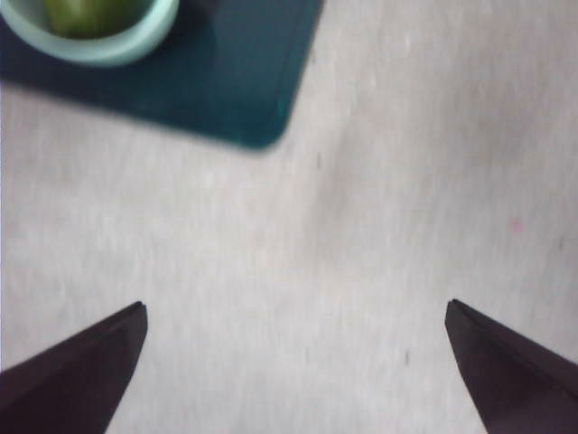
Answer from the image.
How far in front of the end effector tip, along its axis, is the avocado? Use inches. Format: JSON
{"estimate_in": 7.8}
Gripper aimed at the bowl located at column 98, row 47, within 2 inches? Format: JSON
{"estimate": false}
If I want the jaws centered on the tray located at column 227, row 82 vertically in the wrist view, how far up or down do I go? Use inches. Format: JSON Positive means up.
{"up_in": 2.1}
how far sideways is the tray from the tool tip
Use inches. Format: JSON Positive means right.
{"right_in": -2.1}
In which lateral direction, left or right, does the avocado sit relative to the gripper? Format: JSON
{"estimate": "left"}
